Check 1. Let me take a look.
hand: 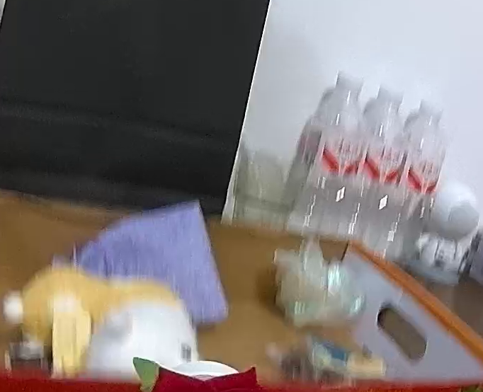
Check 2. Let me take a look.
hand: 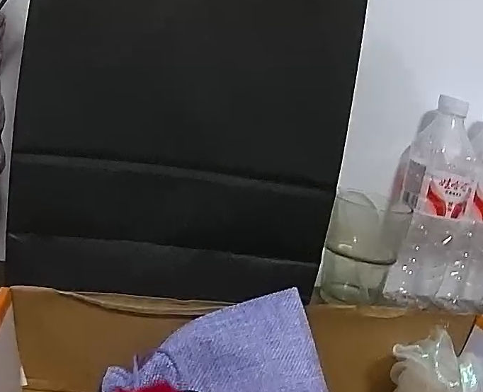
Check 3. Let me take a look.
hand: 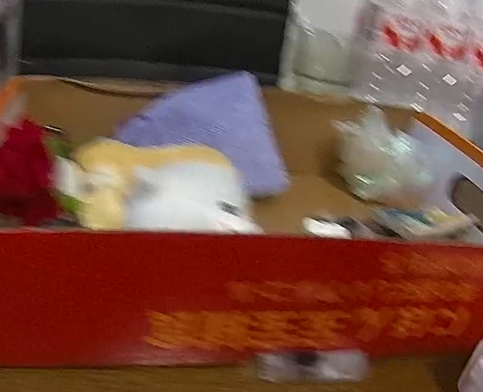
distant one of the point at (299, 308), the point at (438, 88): the point at (438, 88)
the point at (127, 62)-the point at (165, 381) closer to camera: the point at (165, 381)
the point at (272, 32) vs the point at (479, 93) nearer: the point at (272, 32)
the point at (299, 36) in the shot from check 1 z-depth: 64.7 cm
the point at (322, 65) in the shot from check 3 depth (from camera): 60.2 cm
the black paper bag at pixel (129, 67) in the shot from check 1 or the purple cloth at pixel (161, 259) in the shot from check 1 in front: the purple cloth
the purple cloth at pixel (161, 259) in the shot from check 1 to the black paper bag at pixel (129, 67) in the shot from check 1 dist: 20.9 cm
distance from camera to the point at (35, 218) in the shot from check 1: 39.3 cm
